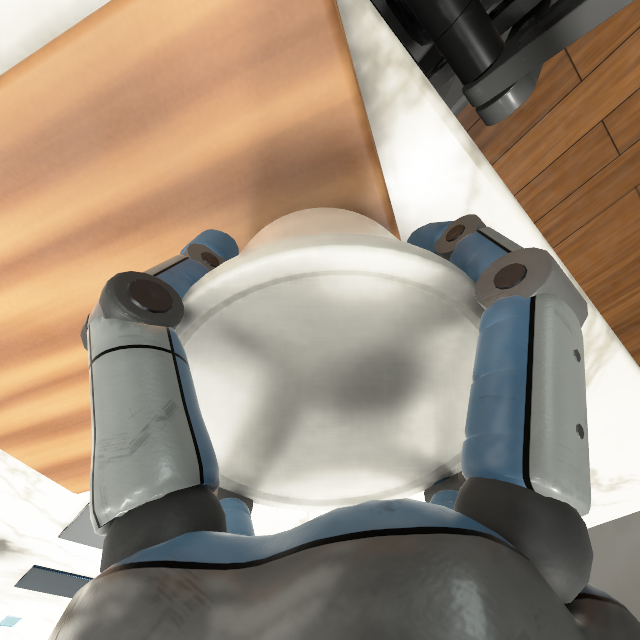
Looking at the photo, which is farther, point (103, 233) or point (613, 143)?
point (613, 143)

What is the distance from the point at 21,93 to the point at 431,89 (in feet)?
0.57

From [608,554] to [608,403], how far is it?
10.148ft

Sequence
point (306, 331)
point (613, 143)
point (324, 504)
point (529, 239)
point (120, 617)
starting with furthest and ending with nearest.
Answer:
point (613, 143) > point (529, 239) > point (324, 504) > point (306, 331) > point (120, 617)

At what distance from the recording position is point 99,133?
134mm

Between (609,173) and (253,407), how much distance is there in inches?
56.12

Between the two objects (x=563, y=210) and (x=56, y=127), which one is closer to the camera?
(x=56, y=127)

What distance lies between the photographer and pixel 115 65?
0.12 meters

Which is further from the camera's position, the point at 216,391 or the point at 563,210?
the point at 563,210

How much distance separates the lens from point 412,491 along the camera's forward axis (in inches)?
4.49

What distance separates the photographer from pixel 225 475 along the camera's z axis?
107mm

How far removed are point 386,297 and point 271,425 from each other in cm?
5.3

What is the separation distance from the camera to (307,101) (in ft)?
0.42

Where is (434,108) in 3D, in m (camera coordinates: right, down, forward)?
(0.054, -0.099, 0.145)

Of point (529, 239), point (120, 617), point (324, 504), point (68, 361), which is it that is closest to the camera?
point (120, 617)

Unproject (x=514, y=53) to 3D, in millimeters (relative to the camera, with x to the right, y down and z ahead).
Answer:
(174, -239, 276)

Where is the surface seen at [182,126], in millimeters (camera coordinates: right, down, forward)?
(-59, -83, 133)

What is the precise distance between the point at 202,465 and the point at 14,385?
262mm

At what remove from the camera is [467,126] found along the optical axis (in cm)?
93.1

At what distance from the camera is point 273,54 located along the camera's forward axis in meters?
0.12

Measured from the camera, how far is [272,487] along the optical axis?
113mm

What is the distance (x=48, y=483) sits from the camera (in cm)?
32.1

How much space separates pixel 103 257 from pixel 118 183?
0.04 metres
